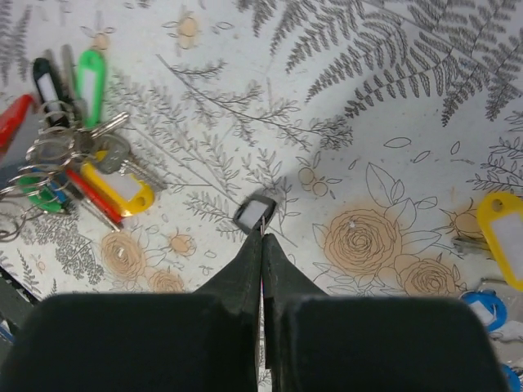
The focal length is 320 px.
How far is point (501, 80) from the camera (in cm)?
13.8
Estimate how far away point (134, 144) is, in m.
0.206
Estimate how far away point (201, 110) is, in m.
0.185
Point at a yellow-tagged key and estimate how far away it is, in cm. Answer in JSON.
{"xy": [127, 193], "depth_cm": 20.7}
